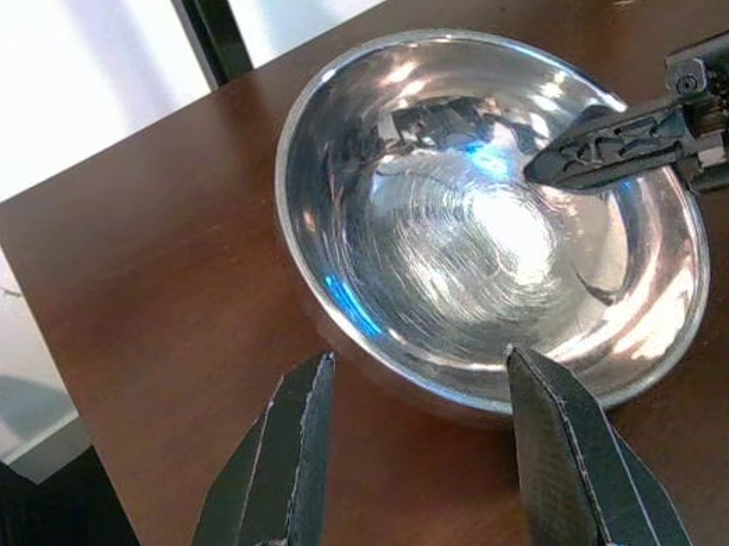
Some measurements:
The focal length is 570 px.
What's the z-distance of the bowl at [472, 224] from the camera? Round it.
Answer:
26cm
does the spot at [129, 286] exceed 70cm in distance from the camera
Write 1 for yes and 0 for no.
Answer:
0
Now find how far the spot at [137, 155] is from the bowl at [472, 224]. Round it.
Answer:
38cm
Is the camera more than 36cm away from the spot at [458, 80]? Write 1 for yes and 0 for no.
Answer:
0
Which of the spot at [380, 372] or the spot at [592, 260] is the shorter distance from the camera?
Answer:
the spot at [380, 372]
